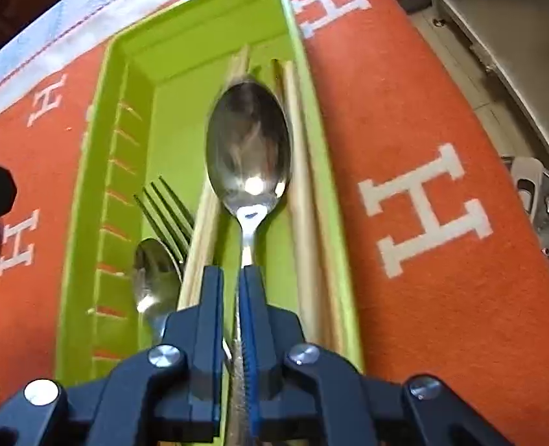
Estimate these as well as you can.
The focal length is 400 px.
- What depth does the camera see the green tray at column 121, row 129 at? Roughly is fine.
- It's 8 inches away.
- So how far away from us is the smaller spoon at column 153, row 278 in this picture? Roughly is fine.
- Its depth is about 7 inches.
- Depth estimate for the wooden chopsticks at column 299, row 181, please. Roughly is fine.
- The camera is 7 inches from the wooden chopsticks at column 299, row 181.
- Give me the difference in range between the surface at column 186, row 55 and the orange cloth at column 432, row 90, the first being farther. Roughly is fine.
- My estimate is 2 inches.
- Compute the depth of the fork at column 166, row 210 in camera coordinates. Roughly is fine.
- 8 inches from the camera.
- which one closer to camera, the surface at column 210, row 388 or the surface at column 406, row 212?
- Closer: the surface at column 210, row 388
